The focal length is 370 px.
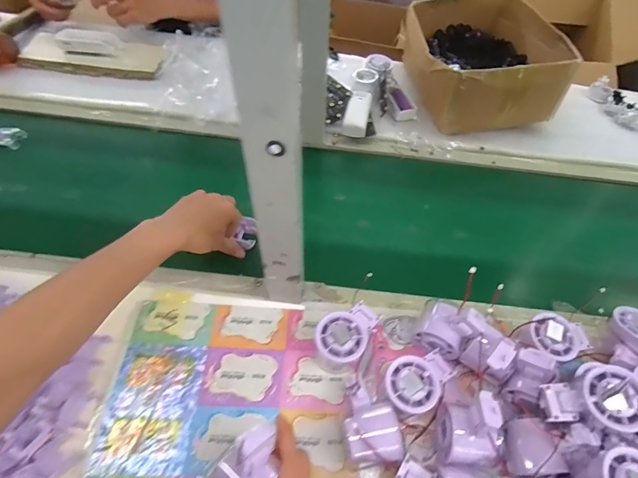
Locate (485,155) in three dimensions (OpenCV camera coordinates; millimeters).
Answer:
(323, -162, 704)

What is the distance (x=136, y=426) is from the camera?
0.410m

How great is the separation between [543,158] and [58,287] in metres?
0.777

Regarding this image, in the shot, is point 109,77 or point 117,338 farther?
point 109,77

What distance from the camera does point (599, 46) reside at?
1.042 meters

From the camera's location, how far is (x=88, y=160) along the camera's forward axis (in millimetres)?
653

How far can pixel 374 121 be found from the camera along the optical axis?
0.730m

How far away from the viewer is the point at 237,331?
47.0 cm

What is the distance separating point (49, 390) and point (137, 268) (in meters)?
0.163

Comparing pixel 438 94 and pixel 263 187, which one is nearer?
pixel 263 187

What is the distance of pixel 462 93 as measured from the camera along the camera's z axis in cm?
66.4

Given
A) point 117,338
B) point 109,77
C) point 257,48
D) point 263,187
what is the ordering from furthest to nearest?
1. point 109,77
2. point 117,338
3. point 263,187
4. point 257,48

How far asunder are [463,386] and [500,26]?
80.5cm

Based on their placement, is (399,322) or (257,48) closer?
(257,48)

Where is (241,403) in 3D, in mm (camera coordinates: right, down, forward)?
(-86, 186, 428)

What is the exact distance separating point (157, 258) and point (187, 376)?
0.141 m

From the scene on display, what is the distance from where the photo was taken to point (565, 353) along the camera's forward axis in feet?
1.382

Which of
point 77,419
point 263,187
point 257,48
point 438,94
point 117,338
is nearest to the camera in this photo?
point 257,48

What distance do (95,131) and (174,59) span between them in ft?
0.664

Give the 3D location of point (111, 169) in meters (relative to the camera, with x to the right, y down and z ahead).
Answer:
(-0.349, -0.118, 0.658)

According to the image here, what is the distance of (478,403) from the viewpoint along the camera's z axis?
361 millimetres

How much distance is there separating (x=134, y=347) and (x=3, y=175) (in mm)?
423

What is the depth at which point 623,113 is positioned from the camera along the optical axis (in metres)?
0.771
